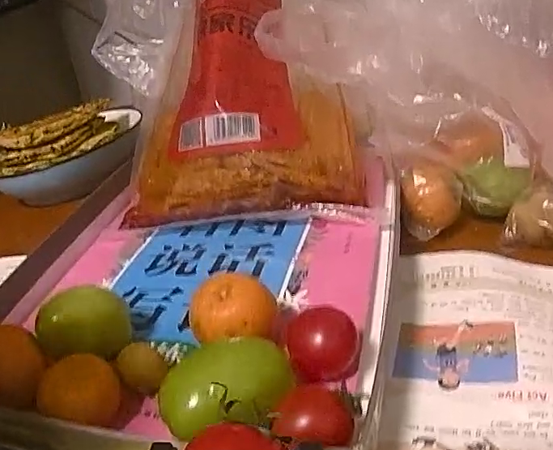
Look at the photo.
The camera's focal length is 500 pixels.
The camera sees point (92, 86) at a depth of 1415 mm.
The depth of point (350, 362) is 204 mm.
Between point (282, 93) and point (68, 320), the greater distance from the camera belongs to point (282, 93).
